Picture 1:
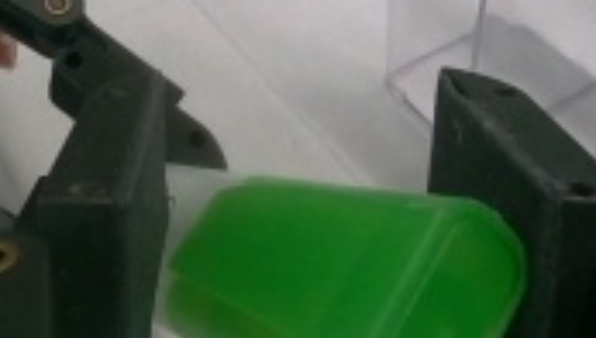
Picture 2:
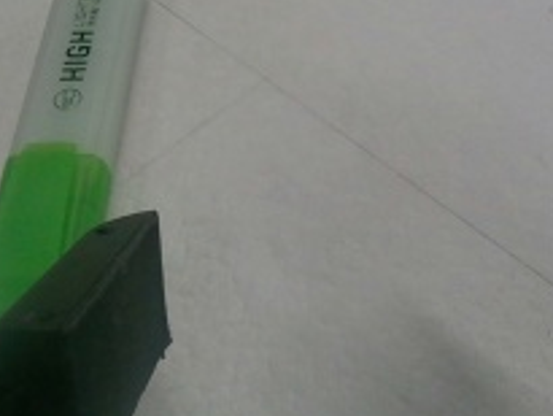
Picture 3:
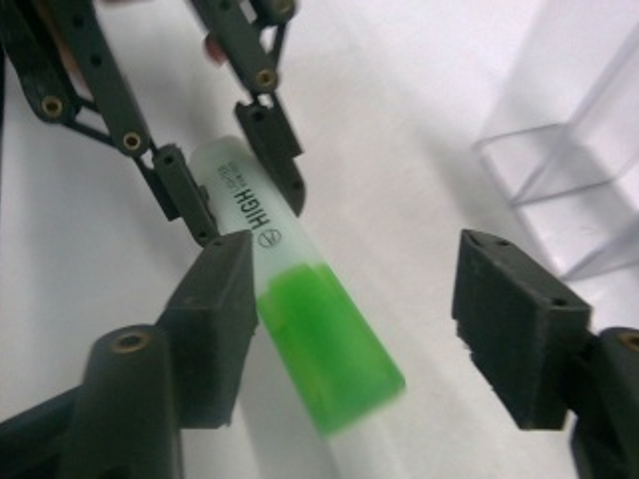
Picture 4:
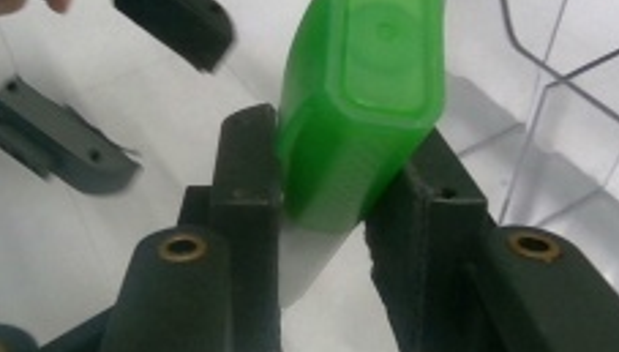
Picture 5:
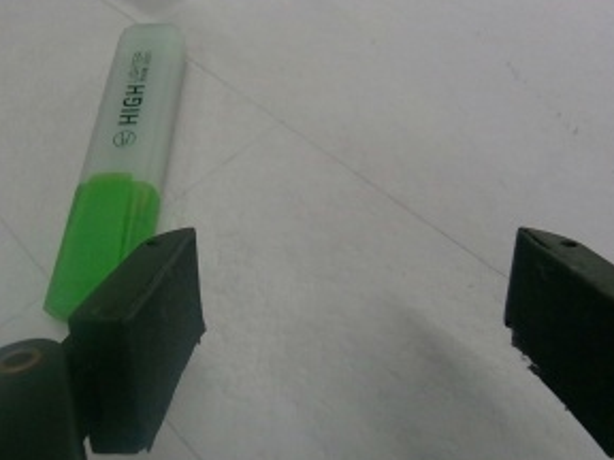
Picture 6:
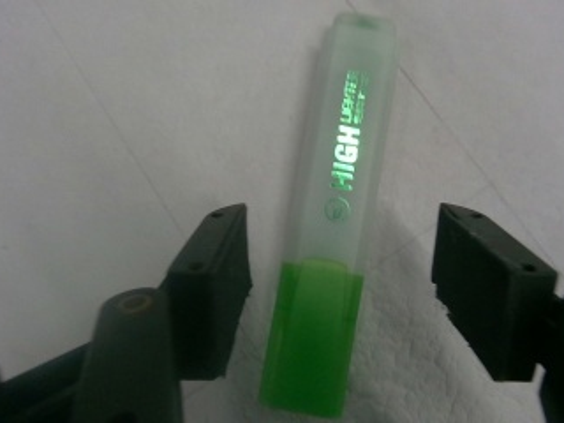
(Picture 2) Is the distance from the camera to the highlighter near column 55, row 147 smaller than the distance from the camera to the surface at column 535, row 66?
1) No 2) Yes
2

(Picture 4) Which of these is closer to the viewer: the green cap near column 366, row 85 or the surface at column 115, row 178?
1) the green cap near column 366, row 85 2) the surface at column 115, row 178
1

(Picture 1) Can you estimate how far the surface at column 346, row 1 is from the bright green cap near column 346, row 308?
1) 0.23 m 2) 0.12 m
1

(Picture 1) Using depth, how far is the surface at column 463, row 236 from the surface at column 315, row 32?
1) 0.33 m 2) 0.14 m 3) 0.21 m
3

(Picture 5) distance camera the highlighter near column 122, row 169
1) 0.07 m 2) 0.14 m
2

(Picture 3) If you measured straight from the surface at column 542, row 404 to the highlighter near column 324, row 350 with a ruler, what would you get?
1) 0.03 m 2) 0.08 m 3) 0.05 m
3

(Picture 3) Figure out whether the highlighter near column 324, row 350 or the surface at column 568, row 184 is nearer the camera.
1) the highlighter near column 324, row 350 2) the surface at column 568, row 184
1

